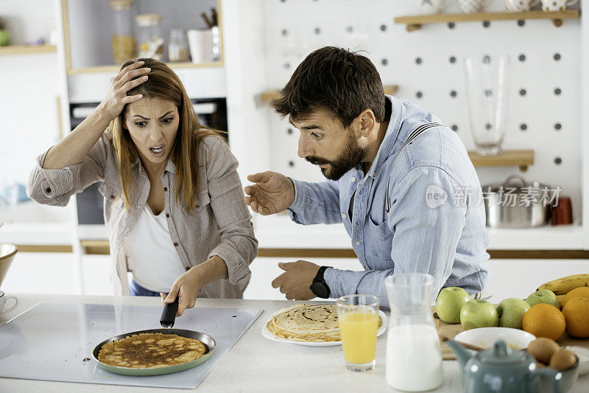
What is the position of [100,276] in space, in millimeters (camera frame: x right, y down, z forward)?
(-1016, 416, 3342)

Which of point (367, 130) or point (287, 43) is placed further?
point (287, 43)

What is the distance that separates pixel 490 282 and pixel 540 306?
1655 mm

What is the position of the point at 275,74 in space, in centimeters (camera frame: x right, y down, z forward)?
(-10, -66, 347)

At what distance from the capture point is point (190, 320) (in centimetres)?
165

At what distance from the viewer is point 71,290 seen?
3.44m

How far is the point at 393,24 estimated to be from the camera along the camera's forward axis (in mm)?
3270

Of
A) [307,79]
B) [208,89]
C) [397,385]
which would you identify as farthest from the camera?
[208,89]

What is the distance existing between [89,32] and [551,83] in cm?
236

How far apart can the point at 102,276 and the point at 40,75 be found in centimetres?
134

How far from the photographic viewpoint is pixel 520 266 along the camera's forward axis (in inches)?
114

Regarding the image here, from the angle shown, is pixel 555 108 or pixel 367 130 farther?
pixel 555 108

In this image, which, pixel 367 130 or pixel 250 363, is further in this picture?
pixel 367 130

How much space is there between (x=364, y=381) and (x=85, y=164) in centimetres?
123

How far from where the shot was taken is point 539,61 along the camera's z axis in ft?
10.3

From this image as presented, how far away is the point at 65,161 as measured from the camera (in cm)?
194

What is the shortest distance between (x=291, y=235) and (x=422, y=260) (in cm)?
163

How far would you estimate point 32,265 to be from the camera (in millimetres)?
3439

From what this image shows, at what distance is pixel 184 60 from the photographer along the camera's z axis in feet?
10.6

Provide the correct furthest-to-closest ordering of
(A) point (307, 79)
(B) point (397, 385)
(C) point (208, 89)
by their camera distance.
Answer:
(C) point (208, 89)
(A) point (307, 79)
(B) point (397, 385)

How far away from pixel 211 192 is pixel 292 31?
152 centimetres

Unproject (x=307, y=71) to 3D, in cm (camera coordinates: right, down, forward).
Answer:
(3, -32, 165)

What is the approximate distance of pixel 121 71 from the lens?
1945 mm
